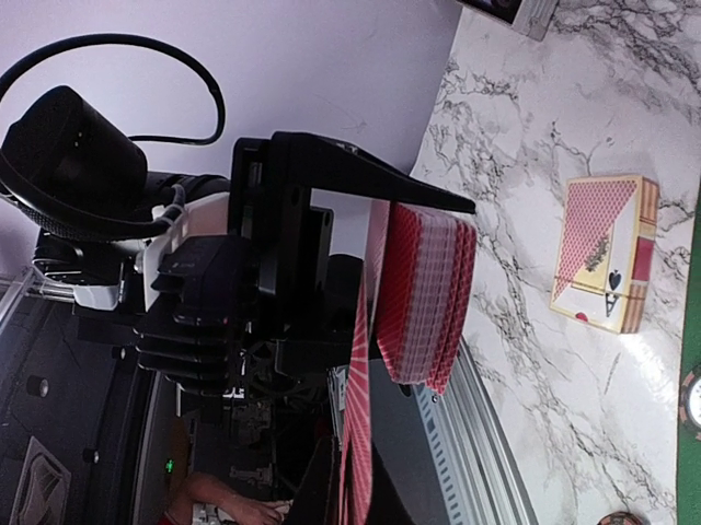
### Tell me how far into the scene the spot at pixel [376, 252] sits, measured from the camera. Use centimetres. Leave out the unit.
16.4

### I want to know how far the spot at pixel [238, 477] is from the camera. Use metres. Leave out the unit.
2.596

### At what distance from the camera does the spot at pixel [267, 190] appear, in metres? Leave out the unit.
0.151

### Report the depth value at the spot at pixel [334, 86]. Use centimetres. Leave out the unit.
50.4

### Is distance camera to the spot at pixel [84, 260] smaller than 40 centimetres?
yep

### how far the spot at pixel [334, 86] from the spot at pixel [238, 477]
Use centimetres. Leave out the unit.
299.7

